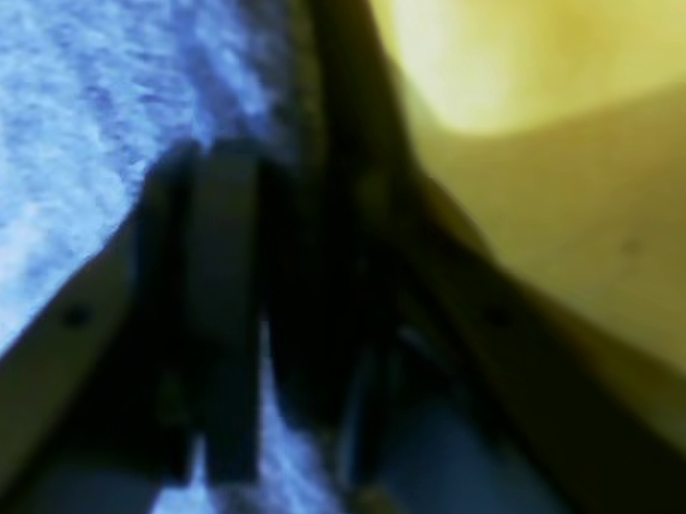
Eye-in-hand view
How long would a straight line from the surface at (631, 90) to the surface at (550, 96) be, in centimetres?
0.9
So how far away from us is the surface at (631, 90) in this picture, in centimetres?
9.1
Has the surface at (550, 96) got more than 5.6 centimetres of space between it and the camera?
yes
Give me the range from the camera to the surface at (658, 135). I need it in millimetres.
91
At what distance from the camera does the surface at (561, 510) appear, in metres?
0.063
